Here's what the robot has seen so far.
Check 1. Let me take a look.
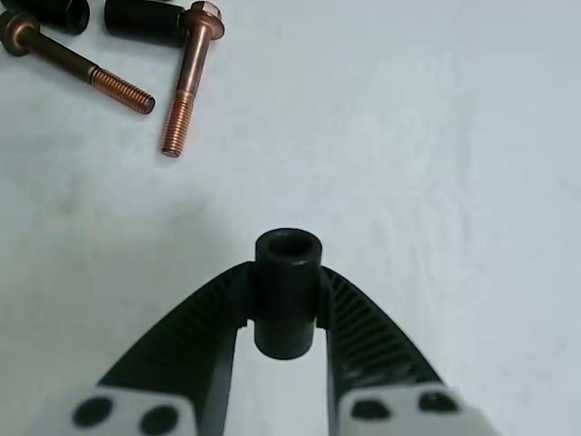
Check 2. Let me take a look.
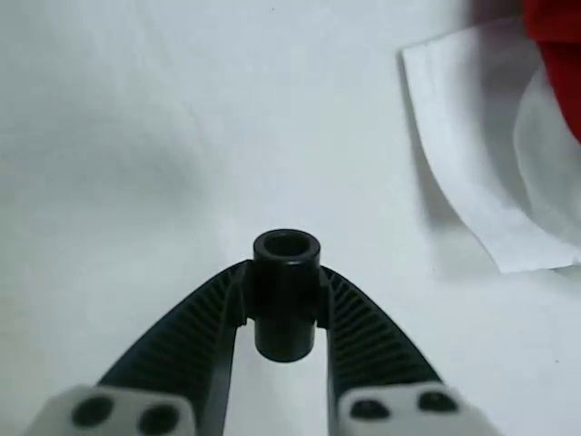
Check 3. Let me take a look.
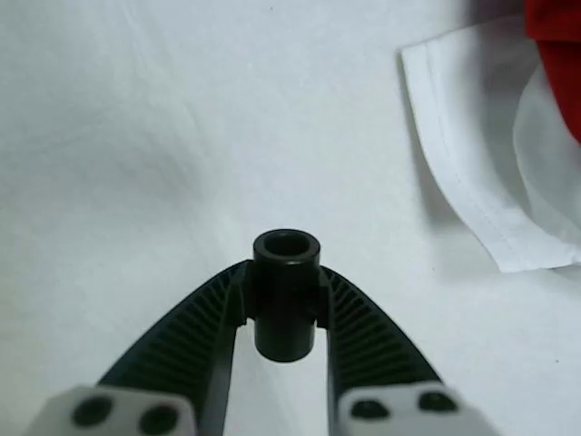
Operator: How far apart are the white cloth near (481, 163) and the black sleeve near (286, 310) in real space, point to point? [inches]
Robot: About 4.6 inches
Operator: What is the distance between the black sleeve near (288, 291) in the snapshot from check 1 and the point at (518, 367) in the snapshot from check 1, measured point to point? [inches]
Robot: About 5.0 inches
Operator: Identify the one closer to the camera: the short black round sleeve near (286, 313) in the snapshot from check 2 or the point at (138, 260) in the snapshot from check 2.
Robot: The short black round sleeve near (286, 313) in the snapshot from check 2
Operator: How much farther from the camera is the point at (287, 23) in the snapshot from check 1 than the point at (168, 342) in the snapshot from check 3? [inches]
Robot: 4.6 inches
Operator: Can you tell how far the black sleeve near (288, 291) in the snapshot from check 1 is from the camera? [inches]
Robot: About 4.7 inches
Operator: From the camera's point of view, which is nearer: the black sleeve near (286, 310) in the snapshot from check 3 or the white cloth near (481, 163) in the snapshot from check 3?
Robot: The black sleeve
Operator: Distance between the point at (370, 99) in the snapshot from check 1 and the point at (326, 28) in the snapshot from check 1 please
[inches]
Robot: About 1.8 inches
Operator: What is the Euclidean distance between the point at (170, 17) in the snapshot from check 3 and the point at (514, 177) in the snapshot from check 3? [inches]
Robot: About 6.6 inches
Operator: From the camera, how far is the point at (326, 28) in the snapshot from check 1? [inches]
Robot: About 8.5 inches
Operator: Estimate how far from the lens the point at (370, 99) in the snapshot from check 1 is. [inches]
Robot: About 8.1 inches
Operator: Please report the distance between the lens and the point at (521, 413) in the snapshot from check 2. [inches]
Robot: About 9.3 inches
